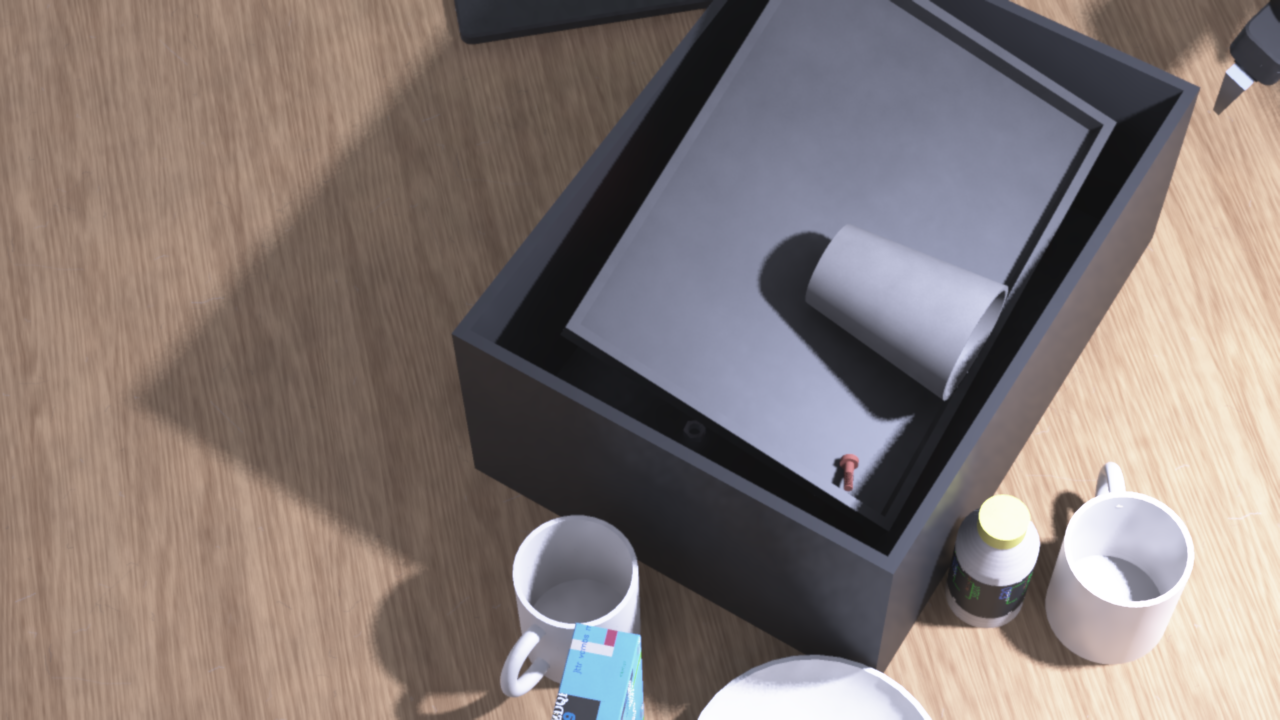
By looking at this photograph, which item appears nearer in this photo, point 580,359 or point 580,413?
point 580,413

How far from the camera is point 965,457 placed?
1.286 m

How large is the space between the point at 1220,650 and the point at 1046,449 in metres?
0.173

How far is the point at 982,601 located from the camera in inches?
54.49

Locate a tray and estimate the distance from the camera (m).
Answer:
(775, 197), 1.406 m

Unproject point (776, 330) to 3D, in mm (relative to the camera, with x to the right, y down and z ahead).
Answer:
(84, -18, 1387)

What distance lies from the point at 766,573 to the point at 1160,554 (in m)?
0.254

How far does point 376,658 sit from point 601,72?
1.588ft

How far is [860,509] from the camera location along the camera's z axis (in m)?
1.355

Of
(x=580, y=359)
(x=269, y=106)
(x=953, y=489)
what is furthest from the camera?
(x=269, y=106)

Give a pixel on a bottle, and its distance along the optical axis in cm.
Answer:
(992, 563), 134.9 cm

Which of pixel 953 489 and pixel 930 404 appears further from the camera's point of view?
pixel 930 404

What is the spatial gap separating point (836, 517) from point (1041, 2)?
0.464 metres

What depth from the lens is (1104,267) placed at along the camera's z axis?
1419mm

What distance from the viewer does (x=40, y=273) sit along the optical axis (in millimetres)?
1567

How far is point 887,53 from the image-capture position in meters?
1.443

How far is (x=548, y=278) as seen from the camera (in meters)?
1.413

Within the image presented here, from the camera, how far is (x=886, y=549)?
1442mm

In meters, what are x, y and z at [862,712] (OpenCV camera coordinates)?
(0.136, 0.216, 1.373)
